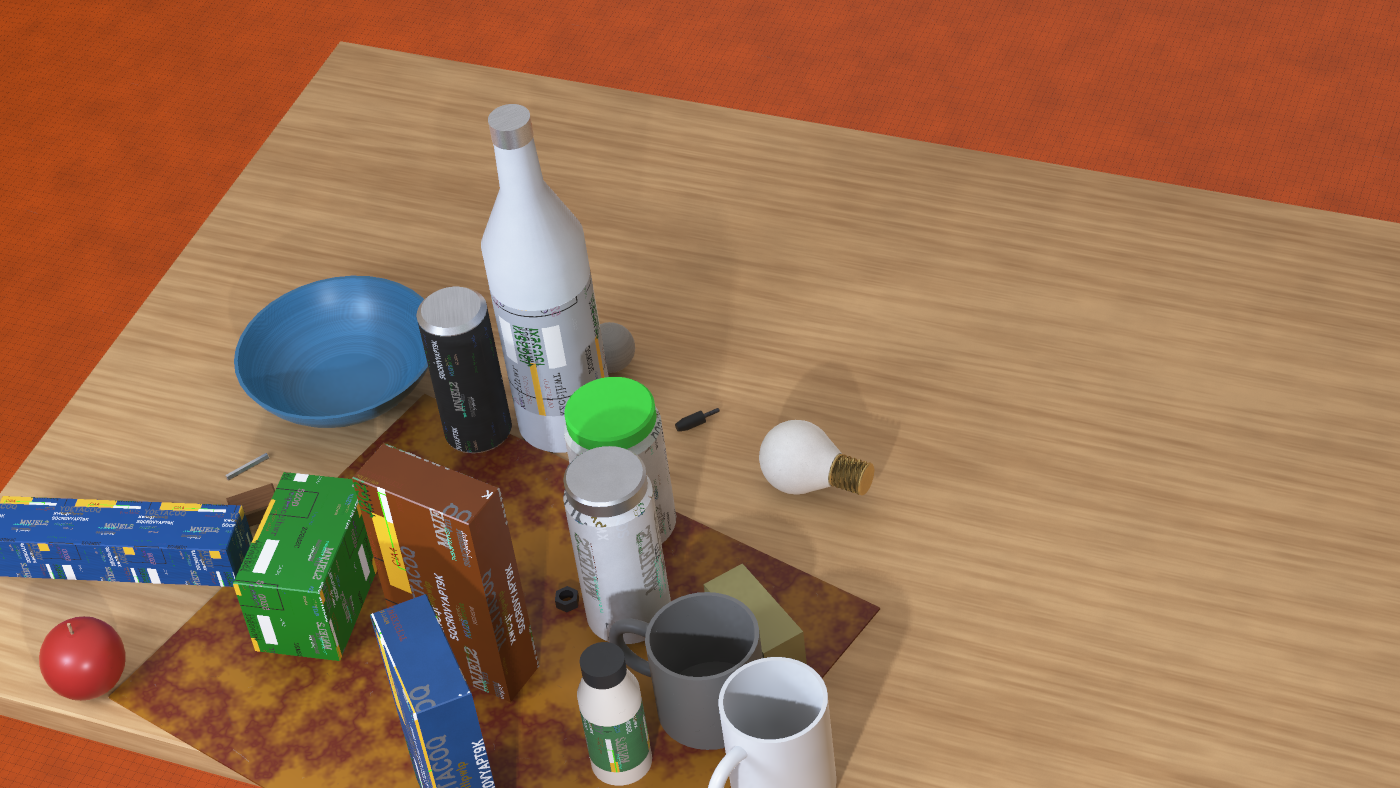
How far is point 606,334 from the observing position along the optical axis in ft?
6.975

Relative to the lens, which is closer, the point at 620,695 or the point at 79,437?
the point at 620,695

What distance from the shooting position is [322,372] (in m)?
2.176

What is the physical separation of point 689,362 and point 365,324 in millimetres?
268

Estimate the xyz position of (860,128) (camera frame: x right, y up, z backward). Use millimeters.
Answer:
(218, 360, -3681)

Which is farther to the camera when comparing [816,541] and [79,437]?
[79,437]

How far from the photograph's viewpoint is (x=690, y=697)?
6.020 feet

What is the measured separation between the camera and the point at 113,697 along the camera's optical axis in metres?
1.961

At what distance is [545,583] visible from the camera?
1.997m

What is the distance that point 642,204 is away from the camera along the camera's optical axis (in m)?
2.293

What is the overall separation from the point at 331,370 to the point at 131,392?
165 millimetres

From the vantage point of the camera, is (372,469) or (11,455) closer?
(372,469)

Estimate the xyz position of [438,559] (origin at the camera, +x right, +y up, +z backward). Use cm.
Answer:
(-17.7, -11.2, -184.1)

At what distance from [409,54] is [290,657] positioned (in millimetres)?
711

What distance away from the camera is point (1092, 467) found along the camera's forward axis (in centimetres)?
202.8

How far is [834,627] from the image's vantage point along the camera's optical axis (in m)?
1.940

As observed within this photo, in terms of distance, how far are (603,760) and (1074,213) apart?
0.669 meters
